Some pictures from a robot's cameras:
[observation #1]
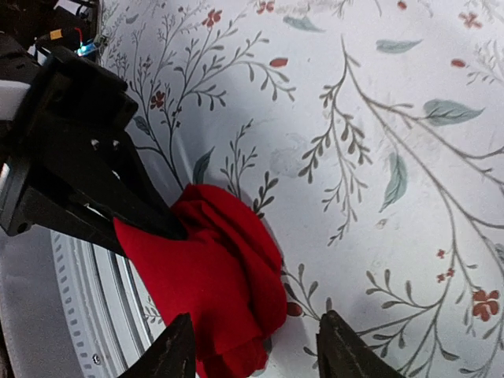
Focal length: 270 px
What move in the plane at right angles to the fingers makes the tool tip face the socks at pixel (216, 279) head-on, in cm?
left 1.6 centimetres, then up 0.8 centimetres

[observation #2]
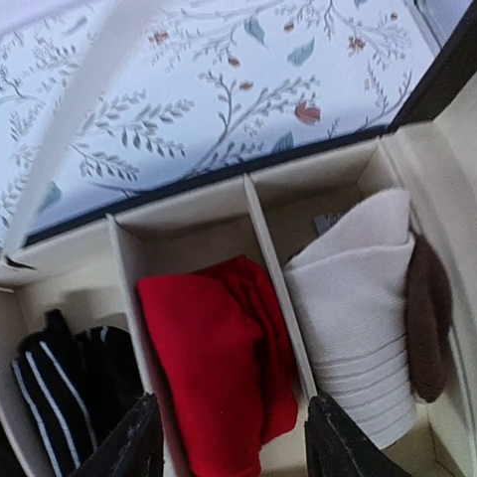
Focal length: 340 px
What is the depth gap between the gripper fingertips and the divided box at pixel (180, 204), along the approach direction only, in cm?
roughly 6.6 centimetres

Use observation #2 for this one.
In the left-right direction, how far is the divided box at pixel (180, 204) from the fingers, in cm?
left 2.1 centimetres

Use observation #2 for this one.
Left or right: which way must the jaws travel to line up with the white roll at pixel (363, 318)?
right

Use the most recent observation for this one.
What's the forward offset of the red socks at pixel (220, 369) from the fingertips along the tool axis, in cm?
roughly 1.9 centimetres

